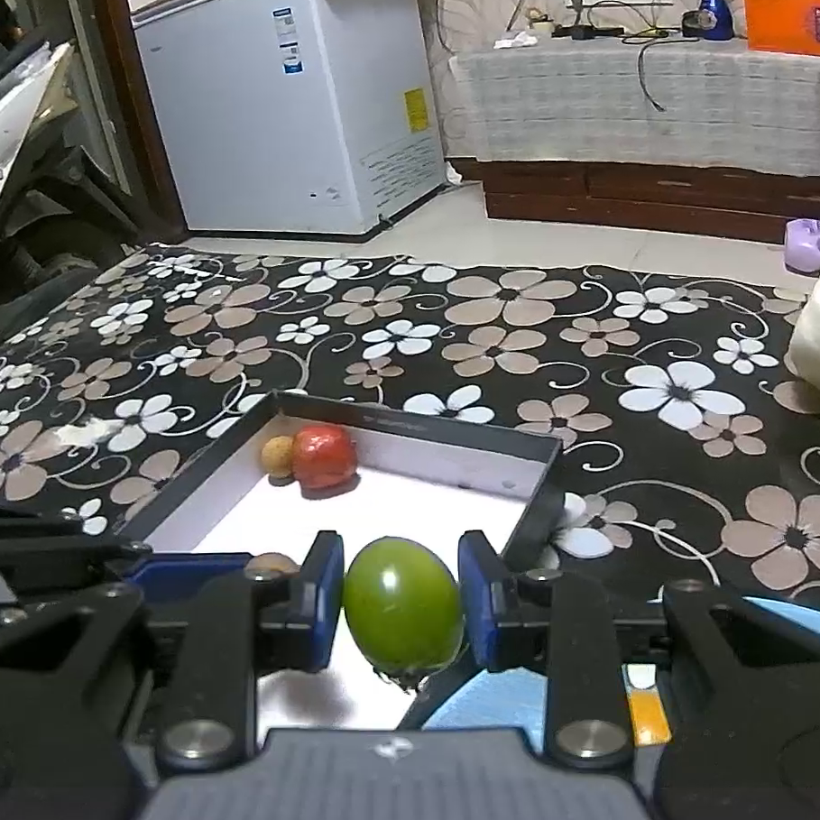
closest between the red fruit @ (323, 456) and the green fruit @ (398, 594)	The green fruit
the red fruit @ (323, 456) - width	0.033 metres
